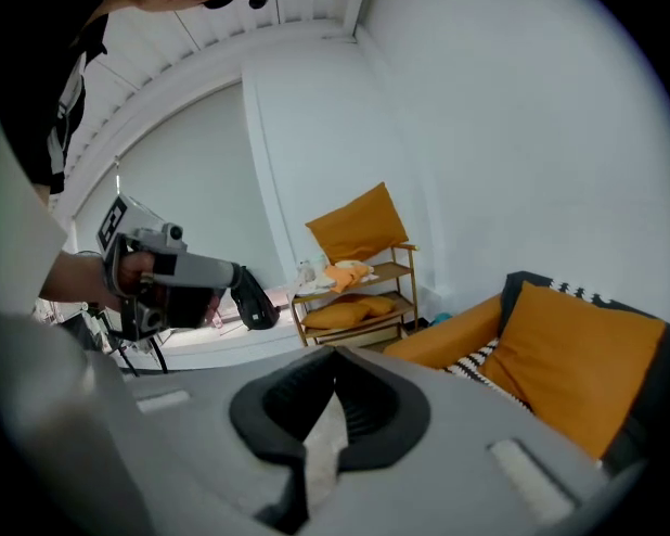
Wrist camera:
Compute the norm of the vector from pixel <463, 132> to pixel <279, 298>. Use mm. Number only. 1545
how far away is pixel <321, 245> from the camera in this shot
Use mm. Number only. 939
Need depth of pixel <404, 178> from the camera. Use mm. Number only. 929
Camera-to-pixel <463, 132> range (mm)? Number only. 552
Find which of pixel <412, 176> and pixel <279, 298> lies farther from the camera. pixel <279, 298>
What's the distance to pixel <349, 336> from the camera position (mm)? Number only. 1098
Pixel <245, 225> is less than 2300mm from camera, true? Yes.
